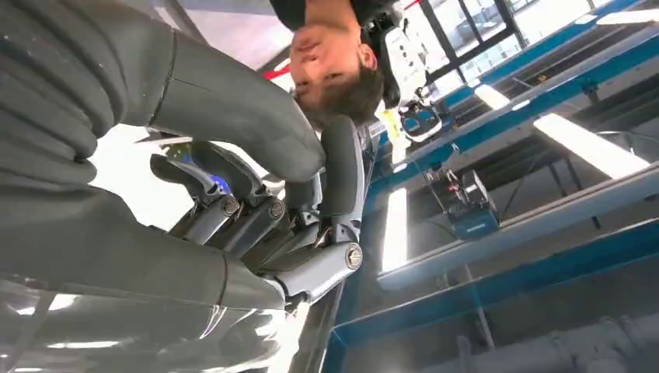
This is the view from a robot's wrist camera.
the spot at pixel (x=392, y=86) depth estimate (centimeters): 189
